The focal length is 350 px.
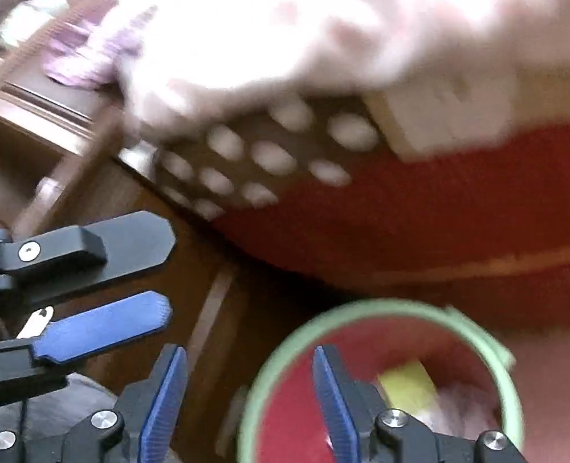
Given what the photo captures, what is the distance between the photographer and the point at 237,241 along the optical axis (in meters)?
0.422

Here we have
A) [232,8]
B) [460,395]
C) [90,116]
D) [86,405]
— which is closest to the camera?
[86,405]

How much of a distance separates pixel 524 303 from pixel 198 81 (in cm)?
40.4

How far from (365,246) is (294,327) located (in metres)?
0.206

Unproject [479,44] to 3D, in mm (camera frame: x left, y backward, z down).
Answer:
(-105, -147, -101)

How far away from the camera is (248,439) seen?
291 mm

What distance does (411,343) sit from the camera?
1.085 feet

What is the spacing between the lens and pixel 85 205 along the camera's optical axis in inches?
12.42

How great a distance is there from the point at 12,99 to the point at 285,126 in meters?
0.512

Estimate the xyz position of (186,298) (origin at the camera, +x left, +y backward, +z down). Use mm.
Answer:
(114, -389, 77)

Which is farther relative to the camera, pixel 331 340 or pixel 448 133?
pixel 331 340

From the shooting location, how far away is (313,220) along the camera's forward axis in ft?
1.147

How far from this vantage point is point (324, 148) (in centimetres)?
27.4

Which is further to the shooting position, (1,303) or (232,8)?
(232,8)

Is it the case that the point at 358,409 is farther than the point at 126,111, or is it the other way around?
the point at 126,111

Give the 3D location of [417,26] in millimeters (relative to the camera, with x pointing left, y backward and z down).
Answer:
(-75, -160, -114)

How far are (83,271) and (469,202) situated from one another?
0.928 feet

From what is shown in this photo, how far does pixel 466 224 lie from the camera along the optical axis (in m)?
0.287

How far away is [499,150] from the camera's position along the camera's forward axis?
0.223m

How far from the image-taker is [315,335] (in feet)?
1.073

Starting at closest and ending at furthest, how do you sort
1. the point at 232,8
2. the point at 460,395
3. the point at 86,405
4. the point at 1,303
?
the point at 1,303
the point at 86,405
the point at 232,8
the point at 460,395

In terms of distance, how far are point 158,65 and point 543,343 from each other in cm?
56.5

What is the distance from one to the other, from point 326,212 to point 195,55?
7.39 inches
